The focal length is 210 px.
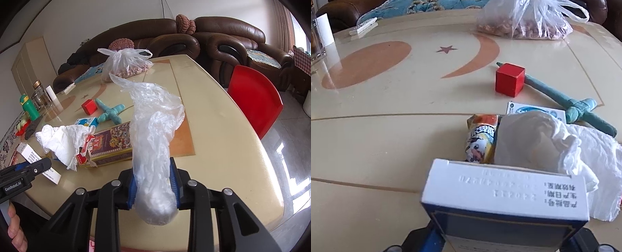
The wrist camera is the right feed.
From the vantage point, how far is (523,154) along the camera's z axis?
12.2 centimetres

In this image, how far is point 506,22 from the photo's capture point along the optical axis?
0.40 m

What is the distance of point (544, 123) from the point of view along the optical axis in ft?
0.36

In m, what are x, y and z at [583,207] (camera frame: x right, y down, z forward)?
(0.040, 0.028, 0.061)

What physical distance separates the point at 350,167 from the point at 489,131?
5.91 inches

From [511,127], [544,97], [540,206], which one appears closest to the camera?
[540,206]

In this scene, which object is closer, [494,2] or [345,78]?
[345,78]

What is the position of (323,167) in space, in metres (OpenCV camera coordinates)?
(-0.171, 0.039, 0.203)

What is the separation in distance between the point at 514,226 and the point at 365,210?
14.8 centimetres

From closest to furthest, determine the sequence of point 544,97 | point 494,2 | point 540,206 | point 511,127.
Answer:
point 540,206, point 511,127, point 544,97, point 494,2

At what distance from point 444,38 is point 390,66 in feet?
0.45

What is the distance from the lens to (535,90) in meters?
0.27

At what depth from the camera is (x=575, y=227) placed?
0.06 m

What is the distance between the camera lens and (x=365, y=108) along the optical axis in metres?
0.27

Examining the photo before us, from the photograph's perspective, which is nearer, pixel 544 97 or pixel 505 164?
pixel 505 164

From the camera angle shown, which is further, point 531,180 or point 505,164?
point 505,164

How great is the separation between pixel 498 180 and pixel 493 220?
14 millimetres

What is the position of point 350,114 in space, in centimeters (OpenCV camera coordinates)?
(-16.4, -2.2, 26.6)

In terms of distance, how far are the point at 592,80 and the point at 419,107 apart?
263 mm

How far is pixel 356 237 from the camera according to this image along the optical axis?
0.14 metres

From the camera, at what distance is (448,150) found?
0.20 metres

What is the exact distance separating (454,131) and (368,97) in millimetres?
159

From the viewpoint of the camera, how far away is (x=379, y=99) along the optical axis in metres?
0.28
